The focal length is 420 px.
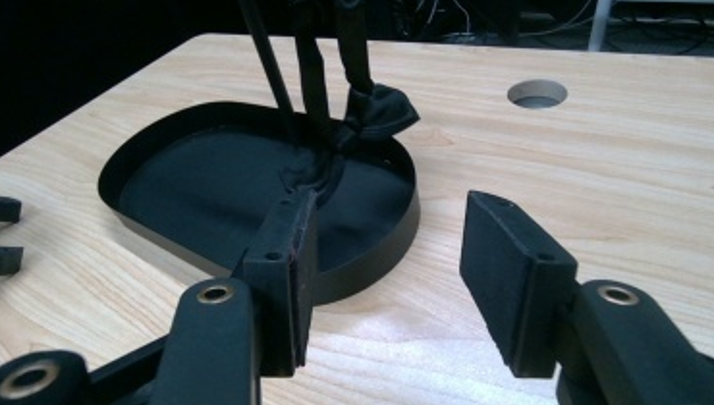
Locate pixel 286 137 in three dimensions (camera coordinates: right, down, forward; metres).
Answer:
(-0.065, -0.060, 0.391)

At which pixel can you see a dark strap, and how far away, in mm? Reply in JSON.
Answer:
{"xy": [359, 114], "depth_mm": 265}

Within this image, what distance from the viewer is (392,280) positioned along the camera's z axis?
0.258 m

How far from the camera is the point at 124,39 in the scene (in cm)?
100.7

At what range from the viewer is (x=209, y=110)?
1.392 feet

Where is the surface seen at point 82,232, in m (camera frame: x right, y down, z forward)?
(-0.238, 0.026, 0.361)

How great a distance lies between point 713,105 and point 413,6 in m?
1.625

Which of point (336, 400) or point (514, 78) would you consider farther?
point (514, 78)

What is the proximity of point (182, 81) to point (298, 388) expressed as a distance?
46.9 cm

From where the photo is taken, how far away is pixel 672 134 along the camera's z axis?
0.997ft

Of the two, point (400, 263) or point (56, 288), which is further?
point (56, 288)

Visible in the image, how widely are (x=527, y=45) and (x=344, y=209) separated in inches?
68.45

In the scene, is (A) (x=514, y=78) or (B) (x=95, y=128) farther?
(B) (x=95, y=128)

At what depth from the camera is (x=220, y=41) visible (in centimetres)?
64.1

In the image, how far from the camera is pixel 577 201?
0.275 meters

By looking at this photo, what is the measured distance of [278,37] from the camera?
60.2 centimetres

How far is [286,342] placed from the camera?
7.5 centimetres

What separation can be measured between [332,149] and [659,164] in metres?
0.222
